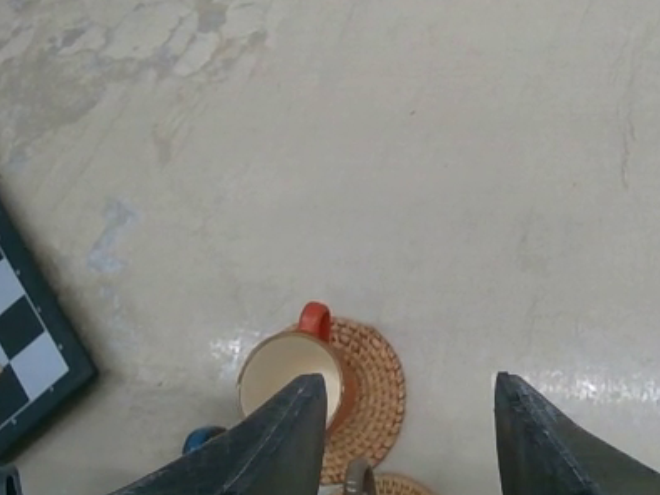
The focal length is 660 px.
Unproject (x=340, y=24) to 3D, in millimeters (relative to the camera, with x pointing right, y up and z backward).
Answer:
(9, 162, -499)

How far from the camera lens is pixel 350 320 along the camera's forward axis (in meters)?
0.430

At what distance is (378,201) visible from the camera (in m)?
0.450

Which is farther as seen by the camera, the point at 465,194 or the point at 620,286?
the point at 465,194

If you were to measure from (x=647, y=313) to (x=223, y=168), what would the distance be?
309mm

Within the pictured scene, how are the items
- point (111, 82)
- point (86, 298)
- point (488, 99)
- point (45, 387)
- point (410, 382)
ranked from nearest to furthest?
point (410, 382)
point (488, 99)
point (45, 387)
point (86, 298)
point (111, 82)

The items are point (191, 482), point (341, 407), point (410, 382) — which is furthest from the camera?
point (410, 382)

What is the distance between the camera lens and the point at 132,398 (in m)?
0.471

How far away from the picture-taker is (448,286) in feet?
1.367

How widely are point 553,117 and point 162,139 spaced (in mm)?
288

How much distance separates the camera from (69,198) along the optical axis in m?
0.538

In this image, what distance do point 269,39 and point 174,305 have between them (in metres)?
0.210

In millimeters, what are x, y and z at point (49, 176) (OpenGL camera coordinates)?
(-218, 54, -550)

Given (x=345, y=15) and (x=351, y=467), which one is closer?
(x=351, y=467)

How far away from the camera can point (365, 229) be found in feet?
1.467

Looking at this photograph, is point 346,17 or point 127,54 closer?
point 346,17

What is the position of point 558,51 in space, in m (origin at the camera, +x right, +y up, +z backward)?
(0.153, 0.131, -0.436)

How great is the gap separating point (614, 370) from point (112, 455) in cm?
34.0

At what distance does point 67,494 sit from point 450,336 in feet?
0.951

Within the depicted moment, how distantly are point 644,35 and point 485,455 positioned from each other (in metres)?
0.289

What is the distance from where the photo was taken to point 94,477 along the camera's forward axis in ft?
1.523

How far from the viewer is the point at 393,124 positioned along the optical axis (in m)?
0.462

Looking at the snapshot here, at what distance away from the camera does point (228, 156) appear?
500 millimetres
